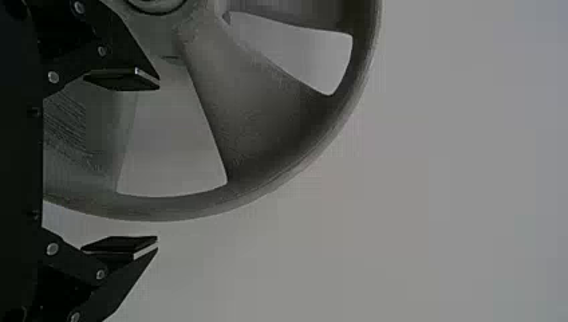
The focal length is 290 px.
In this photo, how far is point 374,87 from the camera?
28.3cm

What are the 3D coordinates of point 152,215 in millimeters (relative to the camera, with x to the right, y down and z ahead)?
(-79, 30, 170)

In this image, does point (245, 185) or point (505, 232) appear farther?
point (505, 232)

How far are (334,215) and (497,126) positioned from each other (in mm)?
183

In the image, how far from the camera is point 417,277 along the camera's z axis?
0.282 metres

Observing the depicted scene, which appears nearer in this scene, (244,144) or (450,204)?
(244,144)

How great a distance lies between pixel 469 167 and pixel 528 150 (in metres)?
0.060

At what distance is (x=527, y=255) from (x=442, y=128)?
150 millimetres

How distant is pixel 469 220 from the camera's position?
0.924ft

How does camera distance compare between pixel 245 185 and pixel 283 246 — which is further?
pixel 283 246

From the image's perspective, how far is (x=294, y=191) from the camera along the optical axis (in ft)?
0.932

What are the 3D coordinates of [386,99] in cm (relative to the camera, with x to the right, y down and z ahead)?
(9.9, -6.2, 28.3)

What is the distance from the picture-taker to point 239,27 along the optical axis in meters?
0.284

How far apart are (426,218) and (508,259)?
0.091 meters

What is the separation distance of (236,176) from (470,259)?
25.1cm

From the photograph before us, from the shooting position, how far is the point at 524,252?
0.281 metres

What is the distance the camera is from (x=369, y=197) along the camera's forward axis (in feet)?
0.928

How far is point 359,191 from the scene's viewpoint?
283 millimetres

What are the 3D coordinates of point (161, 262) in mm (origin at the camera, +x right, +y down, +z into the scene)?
(-123, 98, 286)

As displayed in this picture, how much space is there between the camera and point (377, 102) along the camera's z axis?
283 millimetres

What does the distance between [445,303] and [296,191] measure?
184 mm
